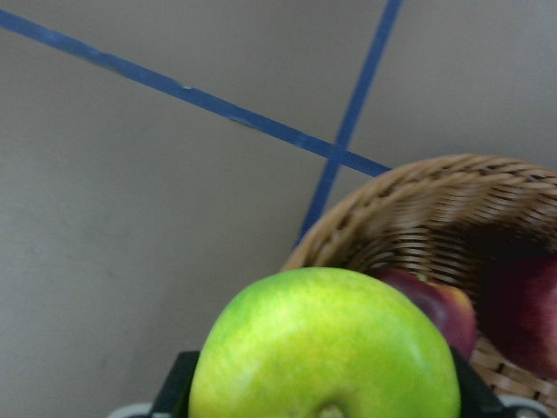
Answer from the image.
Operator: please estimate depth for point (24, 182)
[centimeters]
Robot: 26.2 cm
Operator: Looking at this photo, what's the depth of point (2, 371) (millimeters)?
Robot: 263 mm
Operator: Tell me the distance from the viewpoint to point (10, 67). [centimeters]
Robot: 25.9 cm
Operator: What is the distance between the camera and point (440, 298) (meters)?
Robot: 0.212 m
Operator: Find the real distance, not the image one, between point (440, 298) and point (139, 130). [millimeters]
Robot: 202 mm
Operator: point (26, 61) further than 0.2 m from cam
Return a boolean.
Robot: true
